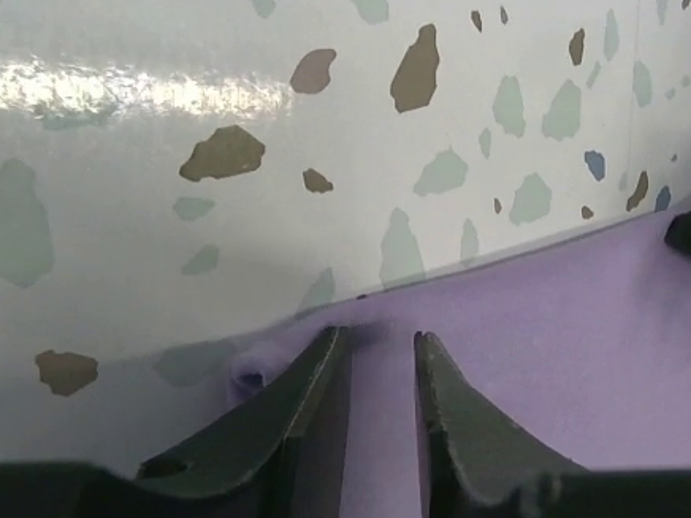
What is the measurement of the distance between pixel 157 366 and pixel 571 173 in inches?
5.85

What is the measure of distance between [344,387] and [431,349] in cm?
2.6

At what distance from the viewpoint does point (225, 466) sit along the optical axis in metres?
0.074

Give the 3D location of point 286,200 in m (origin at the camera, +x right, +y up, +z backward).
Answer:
(-0.013, 0.014, -0.145)

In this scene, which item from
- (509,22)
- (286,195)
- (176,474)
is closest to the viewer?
(176,474)

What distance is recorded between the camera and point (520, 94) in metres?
0.186

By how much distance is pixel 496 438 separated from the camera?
0.269ft

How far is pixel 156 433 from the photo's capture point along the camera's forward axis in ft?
0.444

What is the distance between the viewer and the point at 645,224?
239mm

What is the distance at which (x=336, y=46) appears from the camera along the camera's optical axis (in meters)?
0.146

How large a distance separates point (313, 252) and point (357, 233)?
1.4 centimetres

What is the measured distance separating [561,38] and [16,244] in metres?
0.166

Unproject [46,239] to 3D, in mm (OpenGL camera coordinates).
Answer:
(-54, 4, -118)

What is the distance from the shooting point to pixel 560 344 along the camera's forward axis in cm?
20.5

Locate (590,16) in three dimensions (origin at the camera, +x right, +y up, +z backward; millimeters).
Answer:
(84, 83, -201)

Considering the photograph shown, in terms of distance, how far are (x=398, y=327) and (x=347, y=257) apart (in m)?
0.025

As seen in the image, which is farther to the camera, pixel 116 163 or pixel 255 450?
pixel 116 163

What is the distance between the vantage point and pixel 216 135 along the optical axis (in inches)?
5.21

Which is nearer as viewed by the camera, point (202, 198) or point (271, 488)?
point (271, 488)

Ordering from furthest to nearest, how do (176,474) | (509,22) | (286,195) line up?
(509,22)
(286,195)
(176,474)

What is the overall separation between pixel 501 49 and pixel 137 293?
0.122 metres

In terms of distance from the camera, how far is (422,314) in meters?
0.172

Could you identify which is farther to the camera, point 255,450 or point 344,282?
point 344,282
